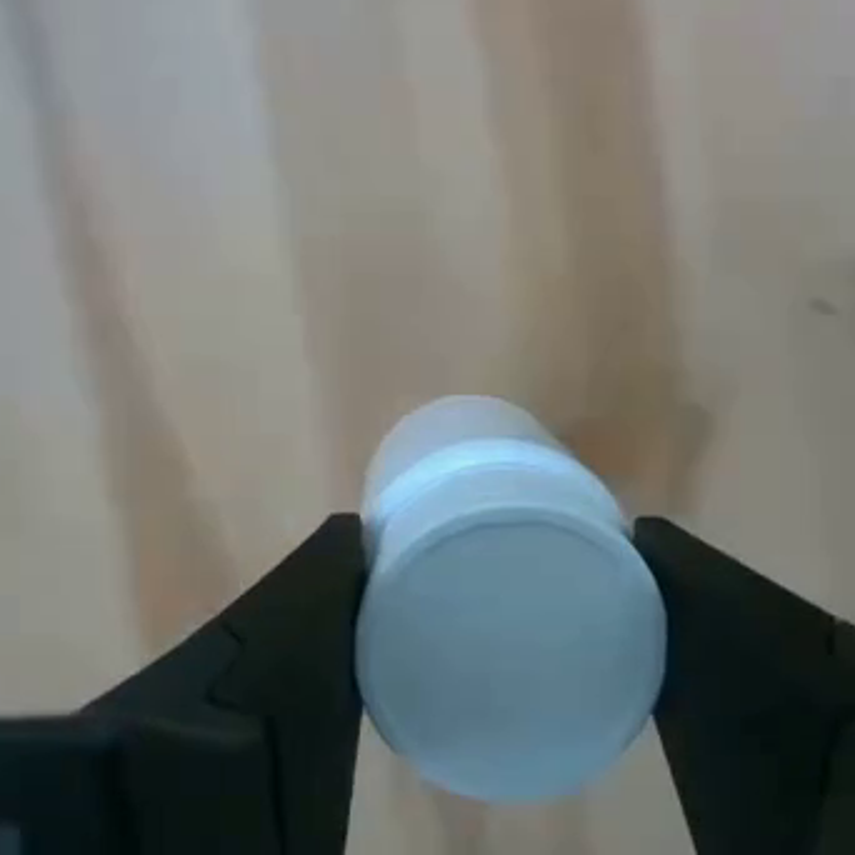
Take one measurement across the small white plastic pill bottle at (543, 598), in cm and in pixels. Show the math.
True span ~ 3.3 cm
Opposite edges: (363, 598), (661, 598)
Apparent span = 661 - 363 = 298 px
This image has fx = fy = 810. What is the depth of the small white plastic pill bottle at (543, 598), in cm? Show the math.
Distance from the camera = focal length * true span / apparent span = 810 * 3.3 / 298 = 9.0 cm
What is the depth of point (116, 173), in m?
0.161
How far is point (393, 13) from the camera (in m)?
0.159
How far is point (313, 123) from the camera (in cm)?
16.1
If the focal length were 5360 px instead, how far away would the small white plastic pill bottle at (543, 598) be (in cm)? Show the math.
Distance from the camera = focal length * true span / apparent span = 5360 * 3.3 / 298 = 59.4 cm
